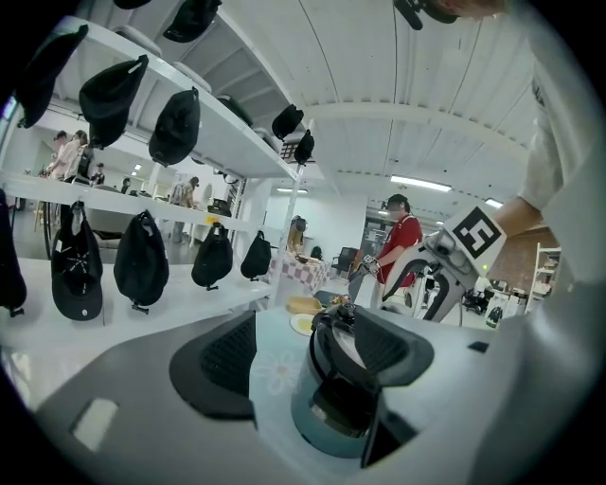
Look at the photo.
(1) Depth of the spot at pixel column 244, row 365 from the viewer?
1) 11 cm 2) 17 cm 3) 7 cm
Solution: 3) 7 cm
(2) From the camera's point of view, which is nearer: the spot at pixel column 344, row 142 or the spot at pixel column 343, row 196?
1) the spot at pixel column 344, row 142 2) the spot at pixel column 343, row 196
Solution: 1) the spot at pixel column 344, row 142
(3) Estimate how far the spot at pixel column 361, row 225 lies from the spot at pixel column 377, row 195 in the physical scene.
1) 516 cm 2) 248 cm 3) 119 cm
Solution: 3) 119 cm
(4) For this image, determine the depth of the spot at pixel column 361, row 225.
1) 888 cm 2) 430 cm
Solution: 2) 430 cm
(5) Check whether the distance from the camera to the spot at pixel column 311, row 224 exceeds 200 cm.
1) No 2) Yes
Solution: 2) Yes
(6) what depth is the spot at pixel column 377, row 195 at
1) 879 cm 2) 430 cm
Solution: 2) 430 cm
